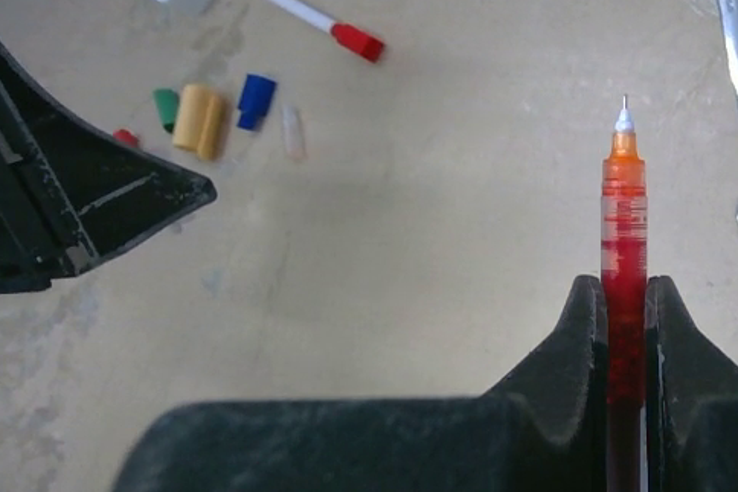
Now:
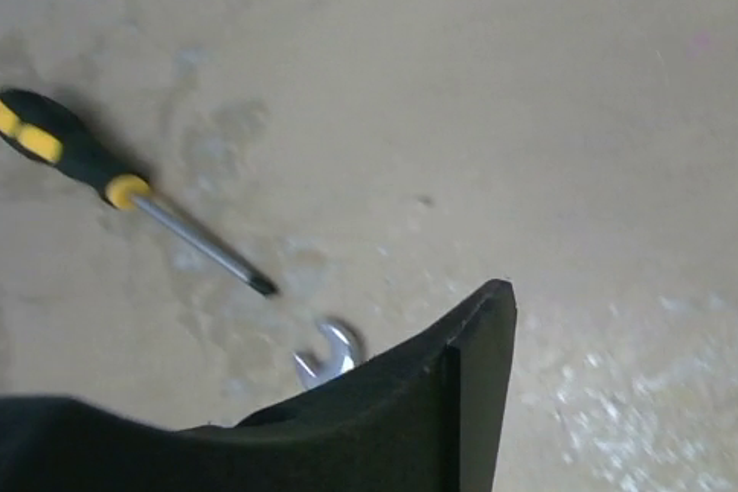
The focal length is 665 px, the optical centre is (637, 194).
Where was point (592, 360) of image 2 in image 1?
out of view
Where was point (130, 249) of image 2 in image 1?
out of view
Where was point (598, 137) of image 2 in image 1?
out of view
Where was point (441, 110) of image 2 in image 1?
out of view
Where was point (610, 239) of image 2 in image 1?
out of view
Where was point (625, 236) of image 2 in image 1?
out of view
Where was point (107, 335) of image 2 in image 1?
out of view
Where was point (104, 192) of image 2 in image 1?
out of view
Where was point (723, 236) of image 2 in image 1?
out of view
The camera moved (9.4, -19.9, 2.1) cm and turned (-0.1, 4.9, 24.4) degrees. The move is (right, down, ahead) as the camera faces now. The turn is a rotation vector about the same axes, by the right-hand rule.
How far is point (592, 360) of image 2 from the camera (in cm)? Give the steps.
Same point in image 1: out of view, so can't triangulate
Depth by eye ≈ 26.0 cm
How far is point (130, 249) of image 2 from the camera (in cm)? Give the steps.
Same point in image 1: out of view, so can't triangulate
Depth by eye ≈ 34.2 cm
